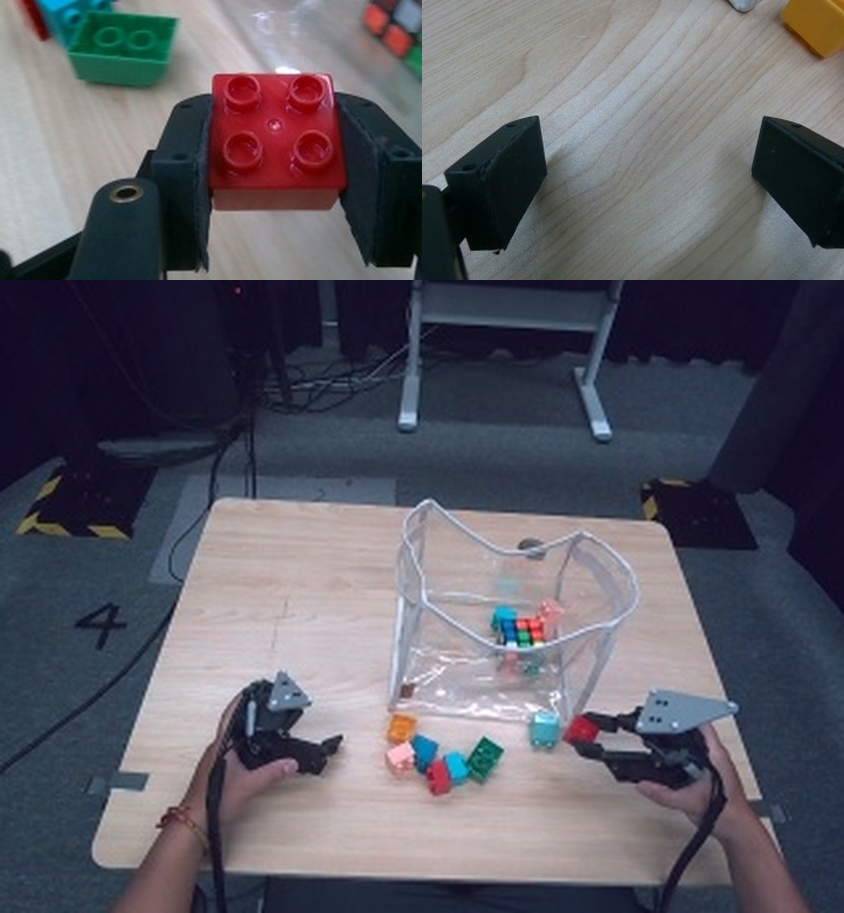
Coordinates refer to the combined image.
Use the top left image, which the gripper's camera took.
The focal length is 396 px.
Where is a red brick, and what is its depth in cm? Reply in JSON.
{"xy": [274, 143], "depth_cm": 9.5}
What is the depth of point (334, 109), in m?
0.100
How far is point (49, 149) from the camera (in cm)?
18.0
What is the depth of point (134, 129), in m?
0.189
